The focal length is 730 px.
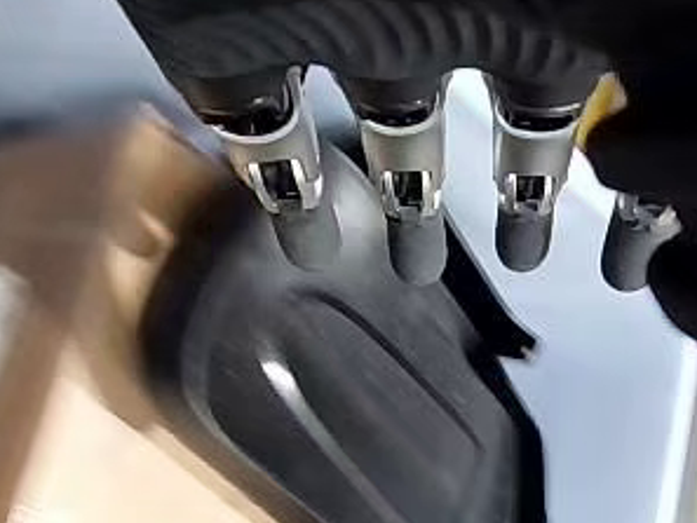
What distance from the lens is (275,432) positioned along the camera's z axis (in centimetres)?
30.0

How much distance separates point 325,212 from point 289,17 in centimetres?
7.6

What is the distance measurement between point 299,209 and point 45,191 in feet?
0.526

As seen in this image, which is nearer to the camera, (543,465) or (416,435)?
(416,435)

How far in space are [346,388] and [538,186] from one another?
18.9 centimetres

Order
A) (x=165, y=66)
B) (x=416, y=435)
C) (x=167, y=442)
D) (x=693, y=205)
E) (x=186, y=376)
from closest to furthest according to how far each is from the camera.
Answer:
1. (x=693, y=205)
2. (x=165, y=66)
3. (x=186, y=376)
4. (x=167, y=442)
5. (x=416, y=435)

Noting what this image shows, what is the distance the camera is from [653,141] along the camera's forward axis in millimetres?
59

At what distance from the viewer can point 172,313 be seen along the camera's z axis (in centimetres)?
24.7

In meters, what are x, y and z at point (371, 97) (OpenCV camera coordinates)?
(0.005, -0.029, 0.142)

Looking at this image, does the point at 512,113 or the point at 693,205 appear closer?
the point at 693,205

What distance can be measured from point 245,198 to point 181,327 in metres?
0.051

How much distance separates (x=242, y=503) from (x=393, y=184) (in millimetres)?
175

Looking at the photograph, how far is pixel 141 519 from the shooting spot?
0.860 ft

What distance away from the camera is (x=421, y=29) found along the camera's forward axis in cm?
9.4

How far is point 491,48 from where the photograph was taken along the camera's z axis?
0.097 meters

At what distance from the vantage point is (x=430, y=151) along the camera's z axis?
160 mm

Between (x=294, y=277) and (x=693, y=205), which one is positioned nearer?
(x=693, y=205)

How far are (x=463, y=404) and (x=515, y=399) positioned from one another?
30 mm

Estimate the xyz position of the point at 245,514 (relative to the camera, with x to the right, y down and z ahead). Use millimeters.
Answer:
(-43, 102, 292)

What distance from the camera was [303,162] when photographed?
153 mm

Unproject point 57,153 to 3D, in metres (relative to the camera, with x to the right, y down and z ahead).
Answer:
(-0.102, -0.035, 0.294)

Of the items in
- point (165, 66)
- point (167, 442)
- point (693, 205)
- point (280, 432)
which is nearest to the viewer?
point (693, 205)

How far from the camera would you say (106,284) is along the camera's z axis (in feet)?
0.858
